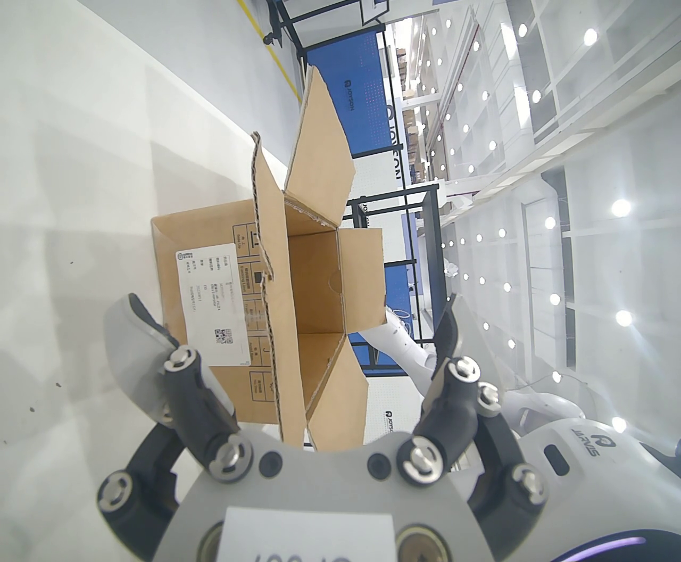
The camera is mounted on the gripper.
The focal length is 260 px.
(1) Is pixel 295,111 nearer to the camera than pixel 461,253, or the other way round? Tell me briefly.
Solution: Pixel 295,111 sits closer.
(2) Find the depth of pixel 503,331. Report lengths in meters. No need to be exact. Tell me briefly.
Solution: 5.3 metres from the camera.
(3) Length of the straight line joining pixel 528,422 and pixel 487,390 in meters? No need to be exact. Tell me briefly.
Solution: I'd say 0.7 metres.
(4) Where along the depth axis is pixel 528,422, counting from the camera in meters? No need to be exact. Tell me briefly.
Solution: Depth: 0.6 metres.
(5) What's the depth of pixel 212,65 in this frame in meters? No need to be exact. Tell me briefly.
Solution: About 1.4 metres from the camera.
